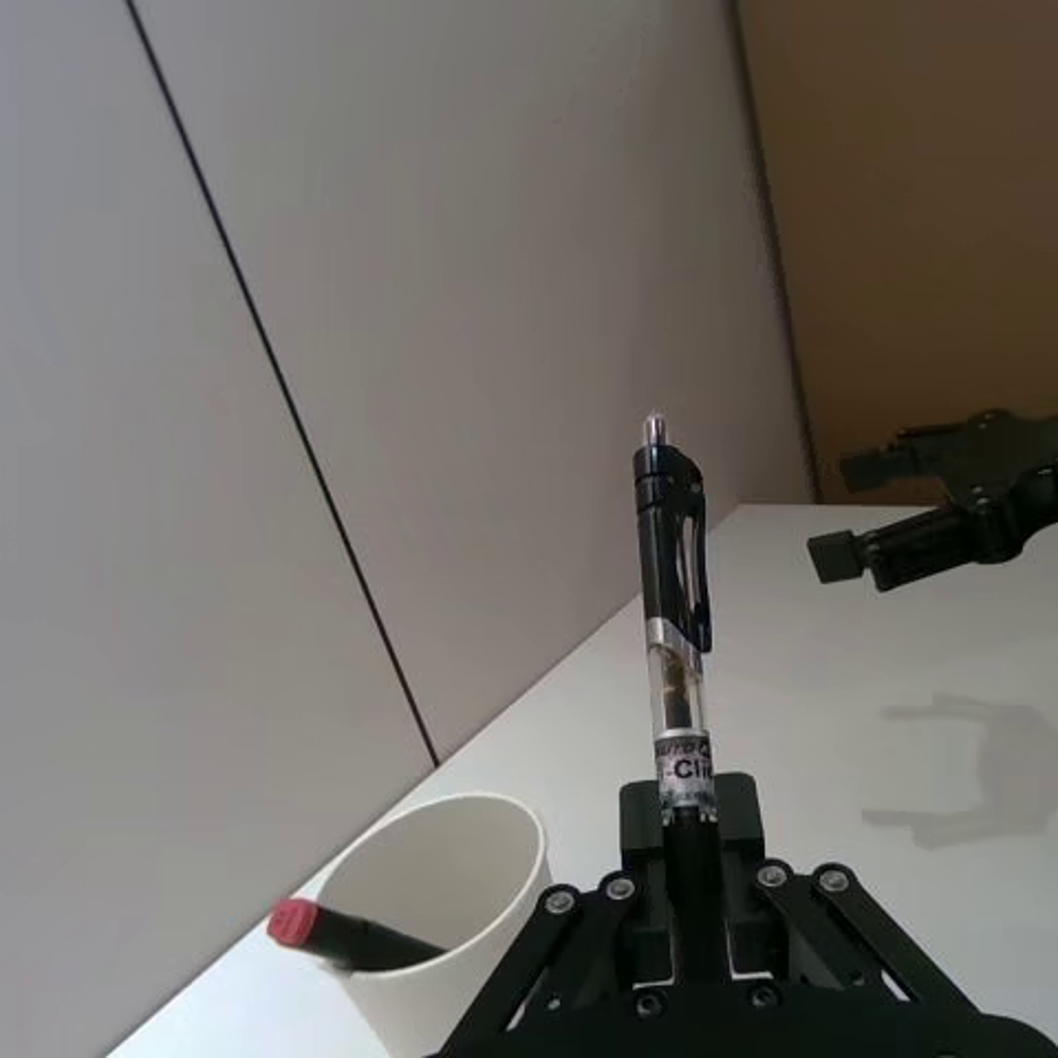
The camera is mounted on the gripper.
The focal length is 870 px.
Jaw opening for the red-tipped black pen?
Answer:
around 15mm
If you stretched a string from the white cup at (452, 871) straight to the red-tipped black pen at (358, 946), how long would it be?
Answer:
around 79mm
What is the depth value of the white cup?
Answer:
around 334mm
